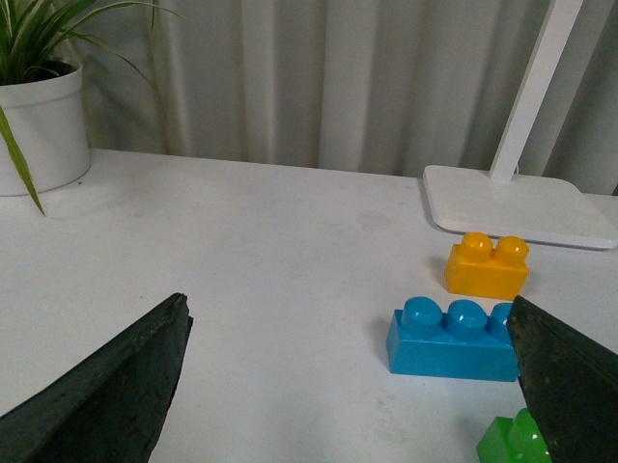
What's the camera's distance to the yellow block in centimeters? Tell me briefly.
Looks like 35.5 centimetres.
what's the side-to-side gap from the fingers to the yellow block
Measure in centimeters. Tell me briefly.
15.2 centimetres to the right.
